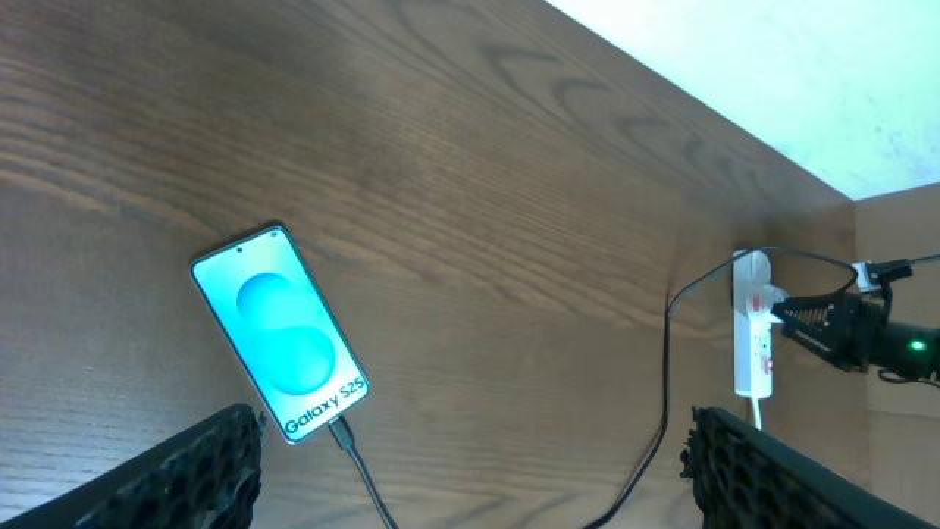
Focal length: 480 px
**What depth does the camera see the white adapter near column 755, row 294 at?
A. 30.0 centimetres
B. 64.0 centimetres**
B

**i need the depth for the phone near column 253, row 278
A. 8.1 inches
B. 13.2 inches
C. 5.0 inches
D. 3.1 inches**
B

